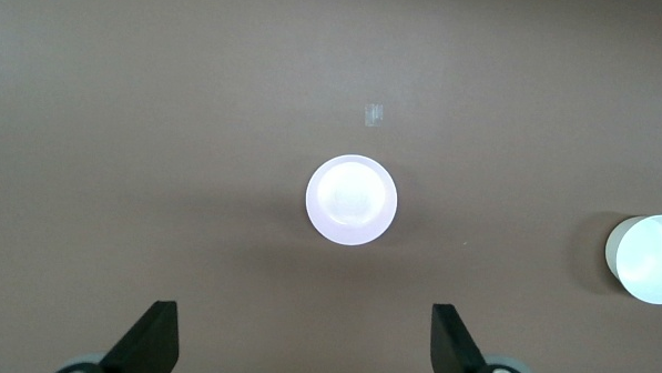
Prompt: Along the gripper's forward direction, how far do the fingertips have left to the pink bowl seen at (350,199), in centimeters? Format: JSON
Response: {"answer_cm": 43.1}

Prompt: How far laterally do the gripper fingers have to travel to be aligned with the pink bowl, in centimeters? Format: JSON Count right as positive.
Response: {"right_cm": 3.3}

